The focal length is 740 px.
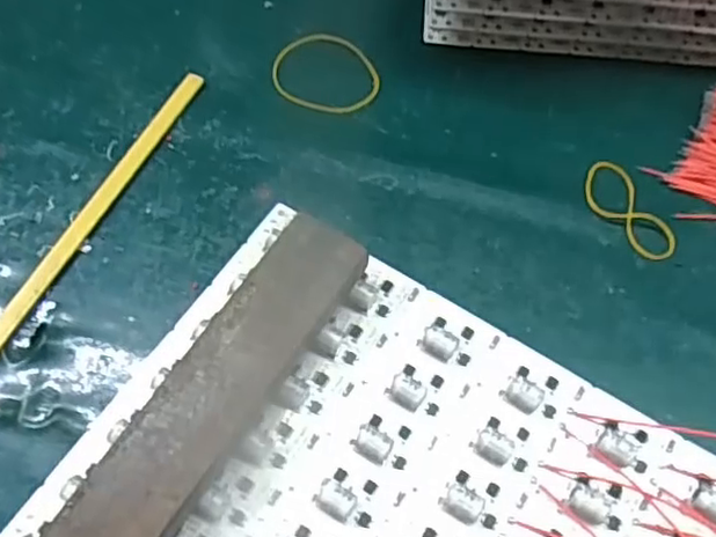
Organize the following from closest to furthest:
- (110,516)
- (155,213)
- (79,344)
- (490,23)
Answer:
1. (110,516)
2. (79,344)
3. (155,213)
4. (490,23)

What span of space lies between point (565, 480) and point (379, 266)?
0.386ft

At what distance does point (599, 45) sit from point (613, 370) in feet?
0.592

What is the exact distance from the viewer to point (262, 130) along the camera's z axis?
1.196ft

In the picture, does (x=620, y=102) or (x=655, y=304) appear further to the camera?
(x=620, y=102)

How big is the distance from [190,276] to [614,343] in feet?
0.613

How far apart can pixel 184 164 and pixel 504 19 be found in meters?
0.177

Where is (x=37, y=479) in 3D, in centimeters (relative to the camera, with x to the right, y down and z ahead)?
(-12.3, 8.1, 28.7)

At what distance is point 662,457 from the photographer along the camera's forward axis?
0.295 metres

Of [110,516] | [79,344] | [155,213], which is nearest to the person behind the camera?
[110,516]

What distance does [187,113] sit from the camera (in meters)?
0.368

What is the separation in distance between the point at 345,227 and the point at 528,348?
0.097 metres

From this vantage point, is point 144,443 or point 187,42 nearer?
point 144,443

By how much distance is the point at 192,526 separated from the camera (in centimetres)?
27.9

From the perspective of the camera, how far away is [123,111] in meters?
0.368

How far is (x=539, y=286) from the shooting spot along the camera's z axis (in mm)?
331

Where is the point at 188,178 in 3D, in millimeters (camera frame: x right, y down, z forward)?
(-80, -42, 351)

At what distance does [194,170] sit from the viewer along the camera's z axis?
353 mm

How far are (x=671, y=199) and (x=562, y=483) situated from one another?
0.494ft

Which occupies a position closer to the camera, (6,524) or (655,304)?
(6,524)

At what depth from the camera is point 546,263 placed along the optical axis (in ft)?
1.105

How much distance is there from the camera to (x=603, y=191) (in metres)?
0.356

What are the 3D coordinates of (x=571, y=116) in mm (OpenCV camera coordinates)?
(109, -77, 378)
